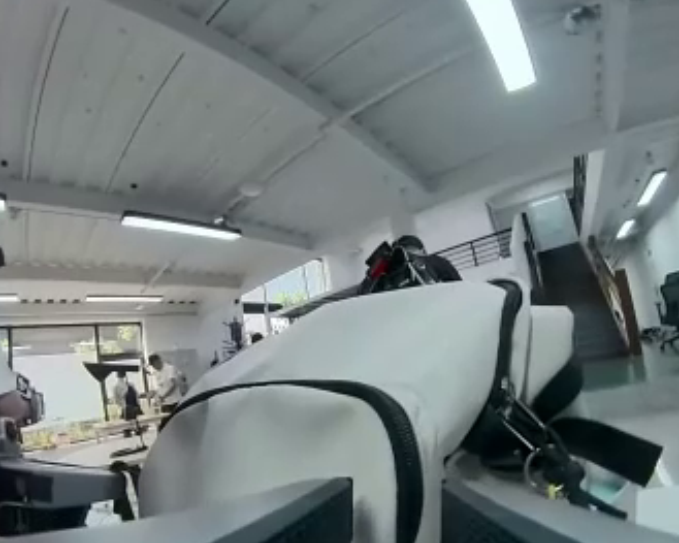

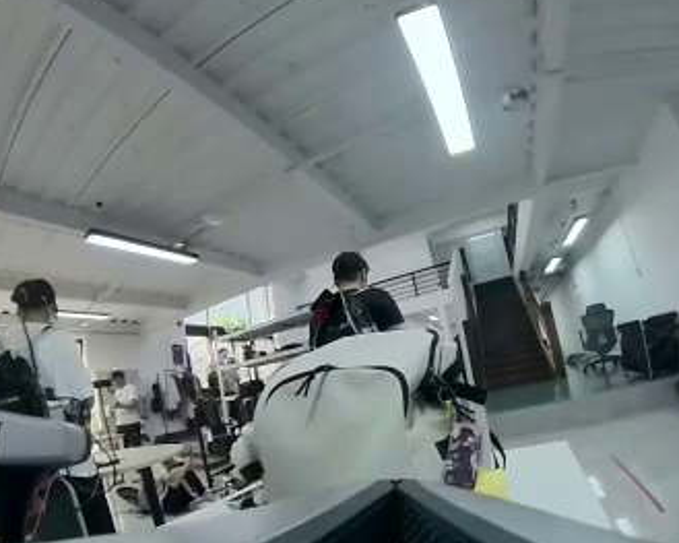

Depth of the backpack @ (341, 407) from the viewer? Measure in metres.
0.39m.

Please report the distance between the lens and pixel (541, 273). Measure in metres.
4.45m.

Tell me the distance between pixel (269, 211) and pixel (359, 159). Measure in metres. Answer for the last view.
1.17m.

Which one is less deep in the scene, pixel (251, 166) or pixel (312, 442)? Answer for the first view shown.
Pixel (312, 442).

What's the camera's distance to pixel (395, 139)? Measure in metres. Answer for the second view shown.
2.65m.

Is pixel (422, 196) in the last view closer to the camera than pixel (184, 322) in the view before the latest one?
Yep.

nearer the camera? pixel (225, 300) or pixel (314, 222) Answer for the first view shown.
Pixel (314, 222).

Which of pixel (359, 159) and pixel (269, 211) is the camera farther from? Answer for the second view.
Pixel (269, 211).

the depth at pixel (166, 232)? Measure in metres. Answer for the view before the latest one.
3.67m.

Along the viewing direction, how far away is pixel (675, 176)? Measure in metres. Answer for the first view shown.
2.68m.

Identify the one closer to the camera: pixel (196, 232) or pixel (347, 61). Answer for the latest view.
Pixel (347, 61).

